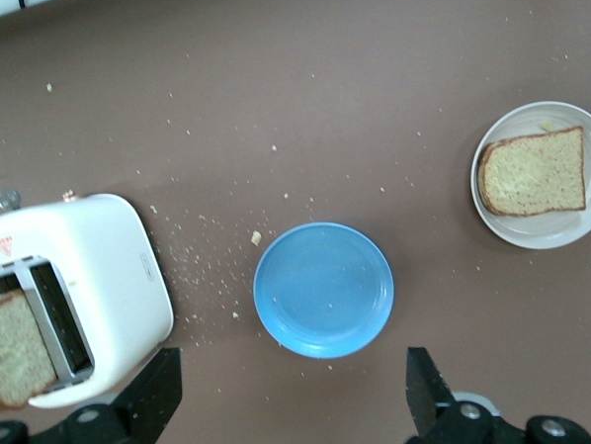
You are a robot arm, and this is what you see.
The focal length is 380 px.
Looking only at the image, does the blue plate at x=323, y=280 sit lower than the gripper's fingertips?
No.

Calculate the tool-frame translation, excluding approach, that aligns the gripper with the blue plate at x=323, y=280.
It's 16 millimetres right and 72 millimetres down.

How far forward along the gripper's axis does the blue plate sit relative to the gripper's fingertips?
387 millimetres from the fingertips.

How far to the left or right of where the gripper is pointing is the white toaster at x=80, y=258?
It comes to 247 millimetres left.

